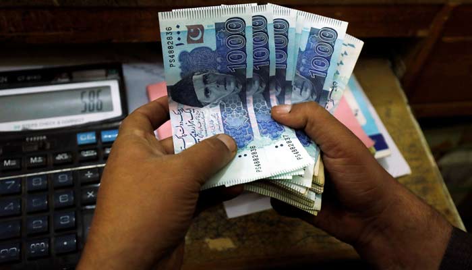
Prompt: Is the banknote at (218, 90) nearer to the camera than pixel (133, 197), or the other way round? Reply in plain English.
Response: The closer one is pixel (133, 197).

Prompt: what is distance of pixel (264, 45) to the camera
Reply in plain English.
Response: Pixel (264, 45) sits about 18.6 in away.

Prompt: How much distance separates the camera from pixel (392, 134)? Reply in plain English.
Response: I'd say 24.0 in.

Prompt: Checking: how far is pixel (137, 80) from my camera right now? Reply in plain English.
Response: I'd estimate 23.7 in.

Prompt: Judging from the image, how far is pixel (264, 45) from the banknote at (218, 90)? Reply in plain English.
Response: Best guess: 2.2 in.

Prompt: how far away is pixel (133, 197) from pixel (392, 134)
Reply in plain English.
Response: Straight line: 12.6 in.

